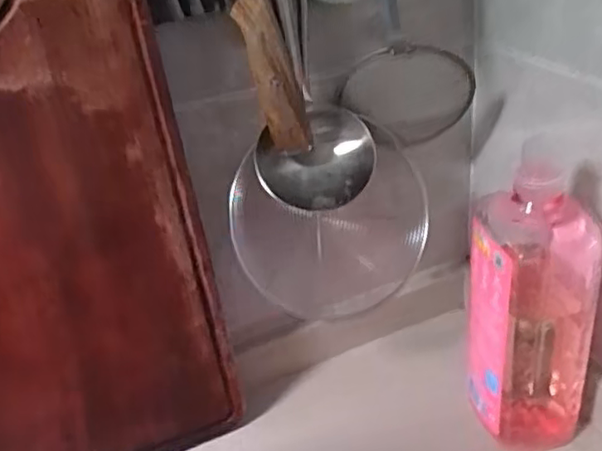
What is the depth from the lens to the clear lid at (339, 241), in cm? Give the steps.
Edges: (228, 221), (429, 221)
Physical size parallel to the image plane: about 18.7 cm
Size in the image = 429 - 228 = 201 px
Focal length: about 650 px
Distance from the camera = focal length * physical size / size in the image = 650 * 18.7 / 201 = 60.5 cm
